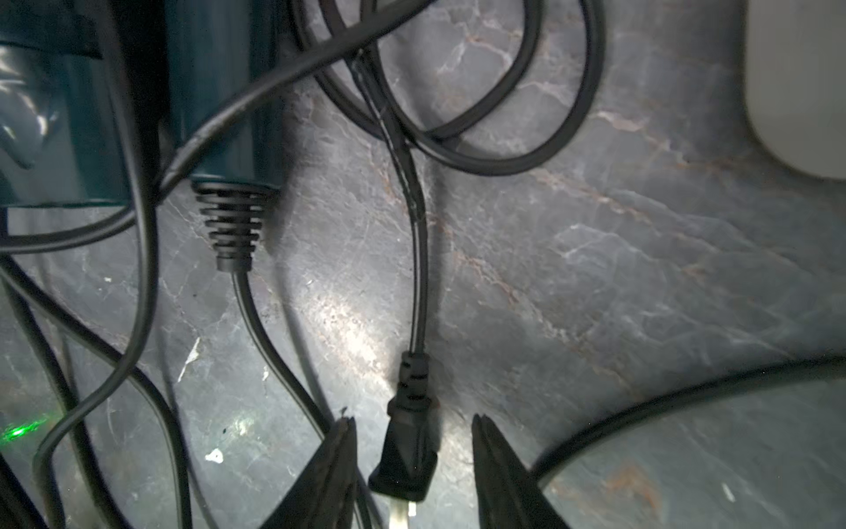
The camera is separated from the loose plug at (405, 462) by 4 inches.
